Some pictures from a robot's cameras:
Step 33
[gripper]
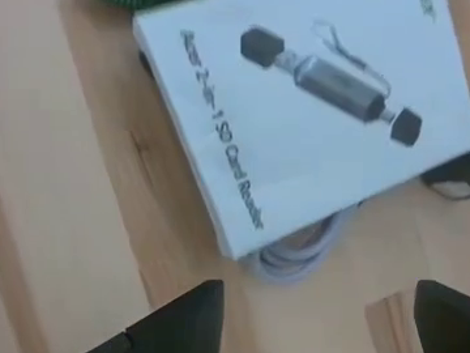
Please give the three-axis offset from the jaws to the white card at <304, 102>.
0.1 in to the left / 1.7 in up / 2.3 in forward
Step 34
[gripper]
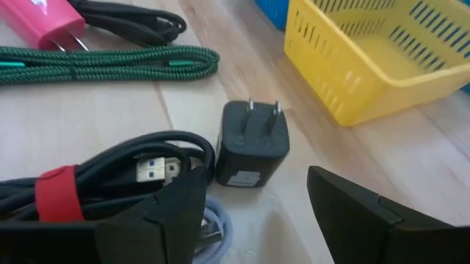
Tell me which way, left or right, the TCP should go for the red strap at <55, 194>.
left
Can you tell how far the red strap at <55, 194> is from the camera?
about 3.8 in
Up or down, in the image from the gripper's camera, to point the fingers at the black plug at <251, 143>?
up
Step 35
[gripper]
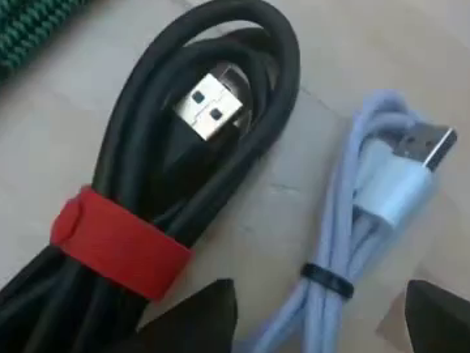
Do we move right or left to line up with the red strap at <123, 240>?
left
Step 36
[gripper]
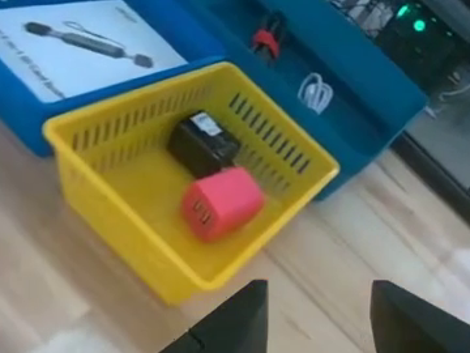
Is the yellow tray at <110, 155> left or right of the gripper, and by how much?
4.5 in to the left
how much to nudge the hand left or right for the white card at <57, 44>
5.9 in to the left
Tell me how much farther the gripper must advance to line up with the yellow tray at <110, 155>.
about 6.3 in
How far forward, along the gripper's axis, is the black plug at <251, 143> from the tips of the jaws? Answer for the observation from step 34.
about 0.3 in
